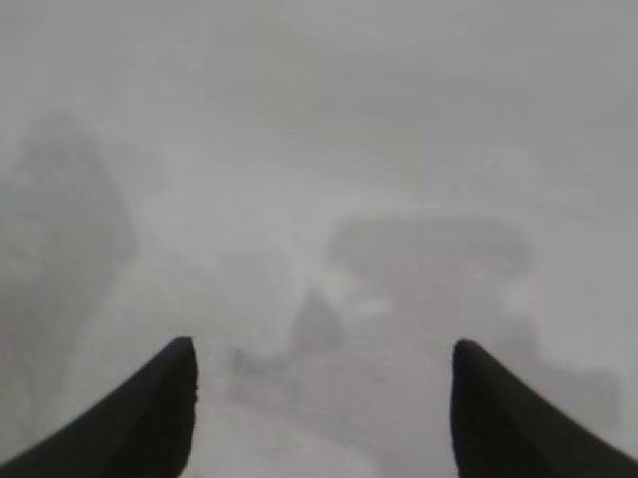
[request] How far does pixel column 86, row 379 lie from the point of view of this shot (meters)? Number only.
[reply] 0.297
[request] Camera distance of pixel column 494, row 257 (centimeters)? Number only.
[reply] 26.4
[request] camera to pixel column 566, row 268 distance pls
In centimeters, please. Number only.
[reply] 25.6
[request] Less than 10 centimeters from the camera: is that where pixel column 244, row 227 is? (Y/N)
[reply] N
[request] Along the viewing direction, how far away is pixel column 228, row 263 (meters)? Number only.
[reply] 0.291
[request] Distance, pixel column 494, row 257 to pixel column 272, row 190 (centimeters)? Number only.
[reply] 11.6
